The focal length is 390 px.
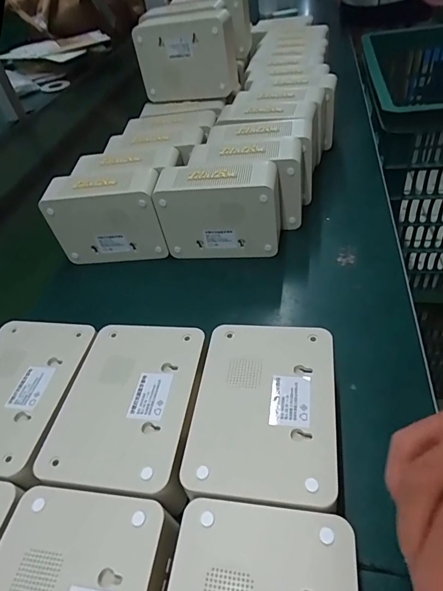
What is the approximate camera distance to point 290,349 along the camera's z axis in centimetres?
31.7

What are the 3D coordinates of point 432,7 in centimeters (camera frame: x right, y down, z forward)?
(61.4, -83.6, 110.3)

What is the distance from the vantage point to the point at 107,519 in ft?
0.813

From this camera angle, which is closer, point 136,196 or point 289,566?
point 289,566

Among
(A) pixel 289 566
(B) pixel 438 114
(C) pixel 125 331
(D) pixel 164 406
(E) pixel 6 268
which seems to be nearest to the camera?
(A) pixel 289 566

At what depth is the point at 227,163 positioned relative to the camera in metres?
0.443

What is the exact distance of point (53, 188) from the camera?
463 mm

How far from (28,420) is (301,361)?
22.0cm

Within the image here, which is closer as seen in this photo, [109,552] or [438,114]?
[109,552]

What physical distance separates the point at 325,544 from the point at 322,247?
33.3 cm

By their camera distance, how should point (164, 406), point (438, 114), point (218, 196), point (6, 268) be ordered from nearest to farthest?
1. point (164, 406)
2. point (218, 196)
3. point (438, 114)
4. point (6, 268)

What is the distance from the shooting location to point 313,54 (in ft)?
2.204

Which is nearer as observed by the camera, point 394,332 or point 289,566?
point 289,566

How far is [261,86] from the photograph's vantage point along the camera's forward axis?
59.9 centimetres

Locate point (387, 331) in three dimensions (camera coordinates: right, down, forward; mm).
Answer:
(164, 36, 378)

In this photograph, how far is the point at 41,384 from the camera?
32.9 centimetres

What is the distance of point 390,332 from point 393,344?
1.4cm

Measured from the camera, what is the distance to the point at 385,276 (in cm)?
42.7

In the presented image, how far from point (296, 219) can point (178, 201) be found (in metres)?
0.155

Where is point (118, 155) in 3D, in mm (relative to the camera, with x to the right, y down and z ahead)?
(-131, -178, 493)

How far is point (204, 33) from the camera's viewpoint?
52.4cm

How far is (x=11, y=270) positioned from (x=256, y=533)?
44.96 inches

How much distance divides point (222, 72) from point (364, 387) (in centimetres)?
47.9
